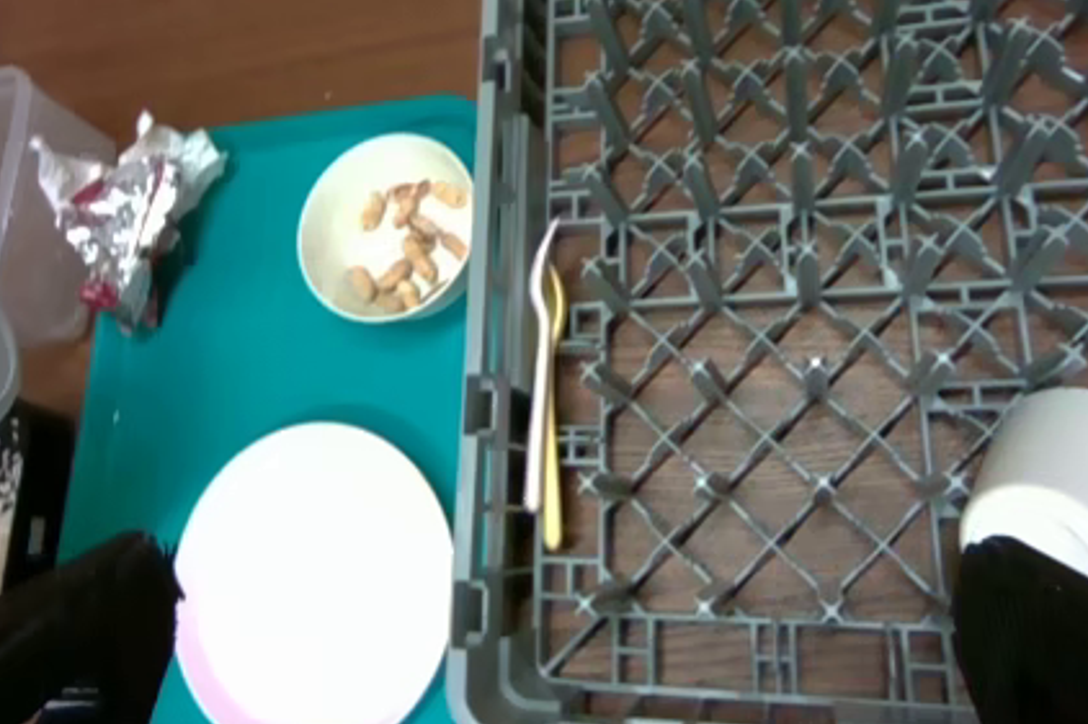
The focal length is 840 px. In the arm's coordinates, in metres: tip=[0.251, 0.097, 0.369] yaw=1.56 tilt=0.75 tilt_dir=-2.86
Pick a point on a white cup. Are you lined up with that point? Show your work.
White cup: at (1081, 480)
Where the gripper would land if it went straight down: (750, 533)
Gap right in the picture ≈ 0.130 m
Gap up in the picture ≈ 0.021 m
Picture right, in the arm's axes = (cos(yaw), sin(yaw)) = (cos(1.56), sin(1.56)) = (0.011, 1.000)
Picture up, in the arm's axes = (-sin(yaw), cos(yaw)) = (-1.000, 0.011)
Move = gap right × picture right + gap up × picture up = 0.130 × (0.011, 1.000) + 0.021 × (-1.000, 0.011) = (-0.020, 0.130) m
Target = tip + move = (0.251, 0.097) + (-0.020, 0.130) = (0.231, 0.227) m
Distance to move = √((-0.020)² + 0.130²) = 0.132 m
Lined up (within 0.02 m)? 0.132 ≥ 0.02, so no
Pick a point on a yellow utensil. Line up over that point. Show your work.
Yellow utensil: at (555, 284)
Where the gripper would land if it went straight down: (750, 533)
Gap right in the picture ≈ -0.098 m
Gap up in the picture ≈ 0.133 m
Picture right, in the arm's axes = (cos(yaw), sin(yaw)) = (cos(1.56), sin(1.56)) = (0.011, 1.000)
Picture up, in the arm's axes = (-sin(yaw), cos(yaw)) = (-1.000, 0.011)
Move = gap right × picture right + gap up × picture up = -0.098 × (0.011, 1.000) + 0.133 × (-1.000, 0.011) = (-0.134, -0.097) m
Target = tip + move = (0.251, 0.097) + (-0.134, -0.097) = (0.117, 0.000) m
Distance to move = √((-0.134)² + (-0.097)²) = 0.165 m
Lined up before the move (within 0.02 m)? 0.165 ≥ 0.02, so no
